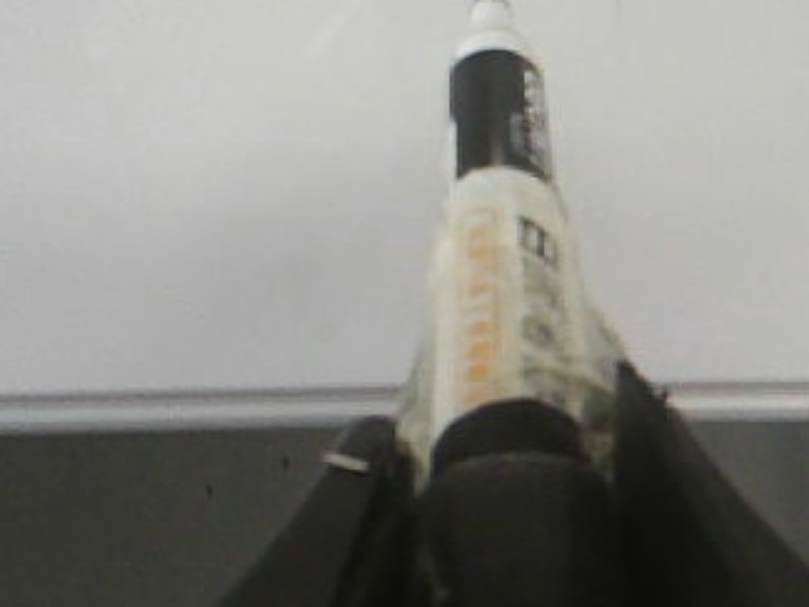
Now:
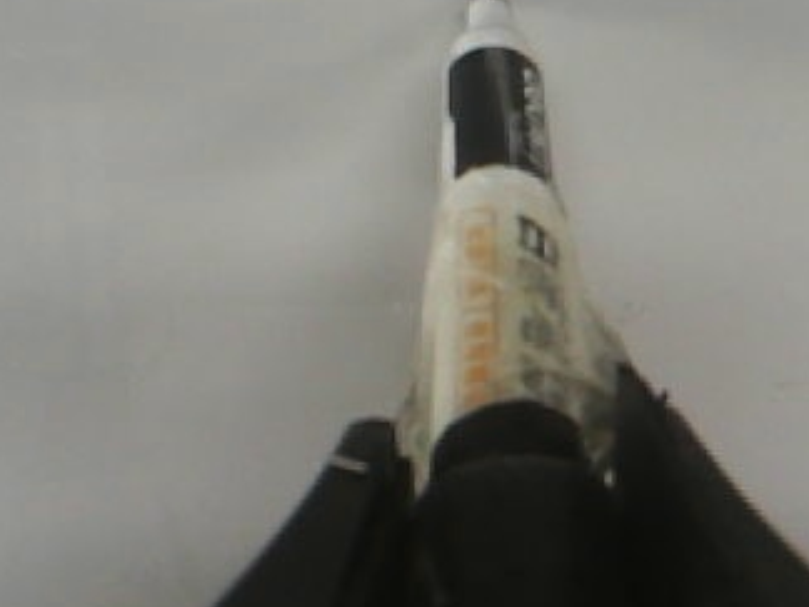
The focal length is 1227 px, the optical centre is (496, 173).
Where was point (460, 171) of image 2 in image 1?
moved
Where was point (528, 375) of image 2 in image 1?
moved
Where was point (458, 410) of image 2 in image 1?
moved
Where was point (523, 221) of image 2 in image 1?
moved
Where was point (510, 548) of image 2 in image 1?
moved
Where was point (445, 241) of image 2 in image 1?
moved
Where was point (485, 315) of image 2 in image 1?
moved
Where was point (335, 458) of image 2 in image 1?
on the gripper
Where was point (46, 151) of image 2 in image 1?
out of view
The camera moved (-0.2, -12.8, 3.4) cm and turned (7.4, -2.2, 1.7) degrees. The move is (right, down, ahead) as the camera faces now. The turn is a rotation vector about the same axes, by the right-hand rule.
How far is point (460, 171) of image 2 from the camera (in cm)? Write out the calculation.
Match in image 1: it moved, so can't triangulate
Depth by eye ≈ 14.8 cm
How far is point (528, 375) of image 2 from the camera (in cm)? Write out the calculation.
Match in image 1: it moved, so can't triangulate
Depth by eye ≈ 11.7 cm
